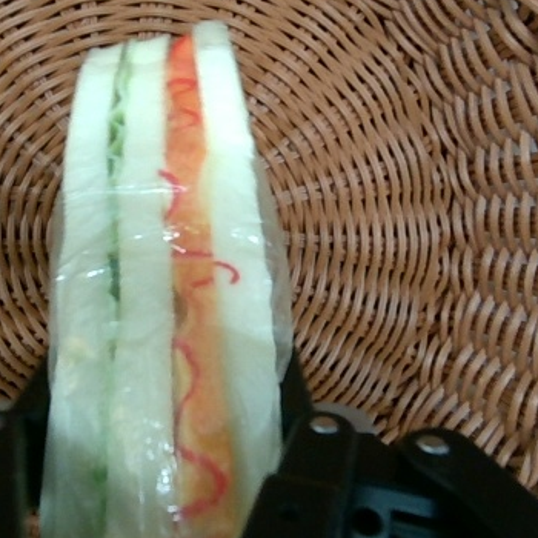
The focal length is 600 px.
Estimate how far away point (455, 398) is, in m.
0.207
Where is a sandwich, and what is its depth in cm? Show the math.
Location: (162, 298)
Edge pixels: (50, 278), (288, 289)
Apparent size = √((288 − 50)² + (289 − 278)²) = 238 px
True size ≈ 5.4 cm
Depth = focal length × true size ÷ apparent size = 600 × 5.4 ÷ 238 = 13.6 cm
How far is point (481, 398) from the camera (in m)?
0.200
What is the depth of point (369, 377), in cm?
22.1
